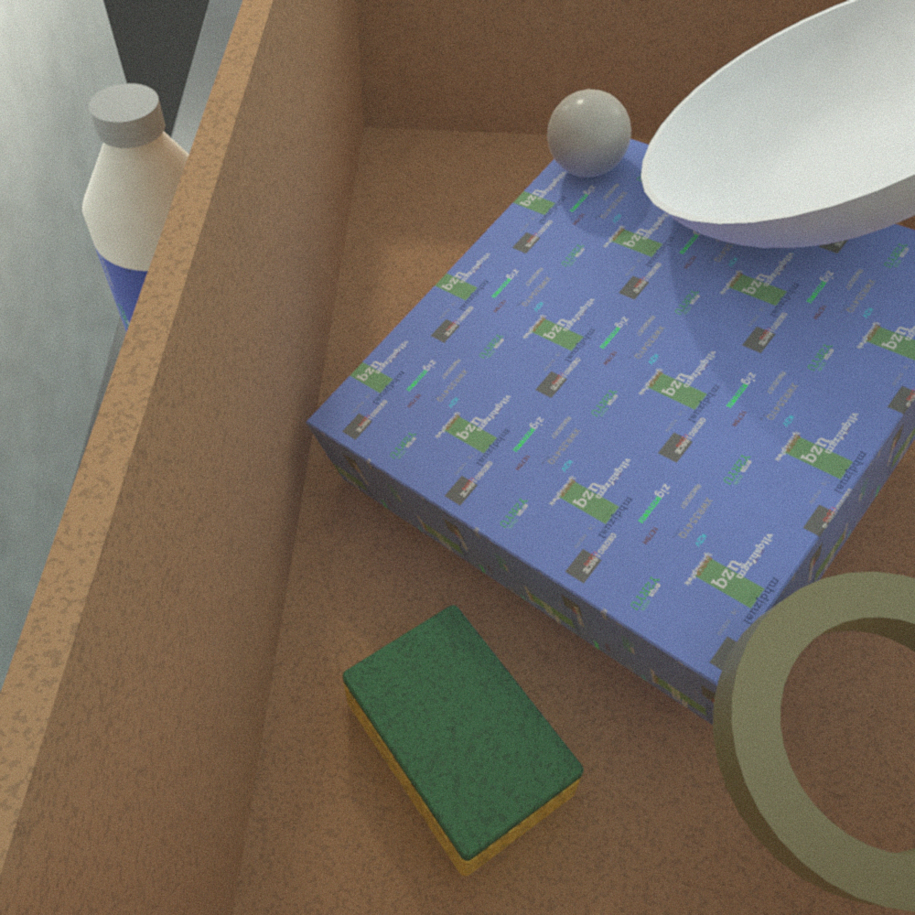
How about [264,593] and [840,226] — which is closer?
[840,226]

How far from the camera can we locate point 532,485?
401mm

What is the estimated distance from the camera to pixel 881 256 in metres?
0.421

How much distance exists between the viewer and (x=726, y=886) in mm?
378

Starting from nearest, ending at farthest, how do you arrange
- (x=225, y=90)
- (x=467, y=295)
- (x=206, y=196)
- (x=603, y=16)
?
(x=206, y=196) < (x=225, y=90) < (x=467, y=295) < (x=603, y=16)

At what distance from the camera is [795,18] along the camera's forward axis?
612mm

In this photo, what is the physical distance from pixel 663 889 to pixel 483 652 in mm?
119

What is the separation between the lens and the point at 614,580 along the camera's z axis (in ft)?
1.208

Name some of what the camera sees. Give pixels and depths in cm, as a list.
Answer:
- ball [588, 133]: 46.0 cm

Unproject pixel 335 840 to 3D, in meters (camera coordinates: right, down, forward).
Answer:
(-0.051, 0.159, 0.386)

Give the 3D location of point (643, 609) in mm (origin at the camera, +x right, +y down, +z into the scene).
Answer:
(72, 59, 359)

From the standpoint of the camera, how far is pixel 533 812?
0.369m

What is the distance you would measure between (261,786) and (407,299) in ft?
1.000

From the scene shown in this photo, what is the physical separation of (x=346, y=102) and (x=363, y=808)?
423 mm

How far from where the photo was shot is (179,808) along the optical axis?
0.947 feet

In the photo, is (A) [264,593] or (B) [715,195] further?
(B) [715,195]

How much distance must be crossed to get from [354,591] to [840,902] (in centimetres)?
24.8

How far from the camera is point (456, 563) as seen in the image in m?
0.467
